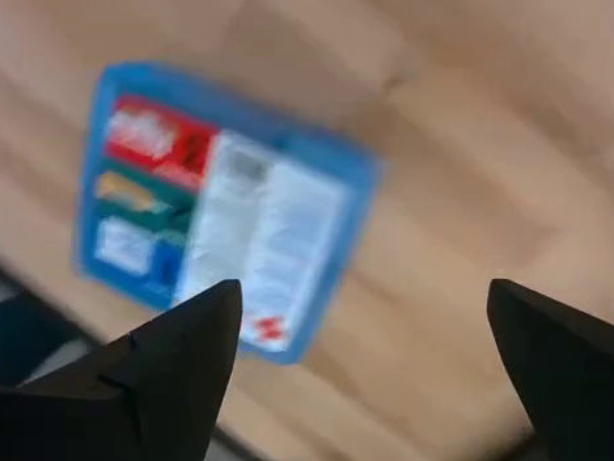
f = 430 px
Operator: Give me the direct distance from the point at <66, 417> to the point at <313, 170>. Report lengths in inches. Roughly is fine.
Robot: 7 inches
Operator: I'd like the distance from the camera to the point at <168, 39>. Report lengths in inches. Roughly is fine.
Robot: 10 inches
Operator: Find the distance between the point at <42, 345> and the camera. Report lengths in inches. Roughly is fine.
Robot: 14 inches
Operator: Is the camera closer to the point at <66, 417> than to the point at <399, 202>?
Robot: yes
